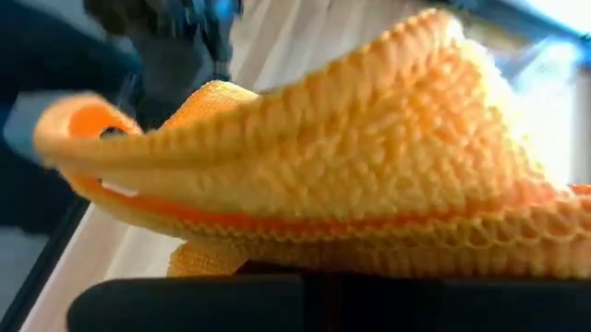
Input: ok so the point at x=32, y=310 and the point at x=170, y=28, which one is further away from the camera in this shot
Output: It would be the point at x=32, y=310.
Input: the depth at the point at x=27, y=166 (mm)? No need to be exact.
Output: 361 millimetres from the camera.
Input: How far from the point at x=89, y=286 is the point at x=32, y=310 (mm)? No need to be exact.
Output: About 57 millimetres.
Input: The point at x=353, y=34 is less than 700 millimetres from camera, true? Reply YES or NO.
Output: YES
Input: need distance the point at x=131, y=18 to the point at x=170, y=28
Give it in mm. No need to be exact.
Output: Around 24 millimetres, point to point.
Input: What distance is the point at x=131, y=18 from the camera at (mm)? No need to be exact.
Output: Close to 190 millimetres.
Input: The point at x=353, y=34 is how far from the point at x=180, y=35 (mm)? No need to be exact.
Output: Somewhere around 361 millimetres.
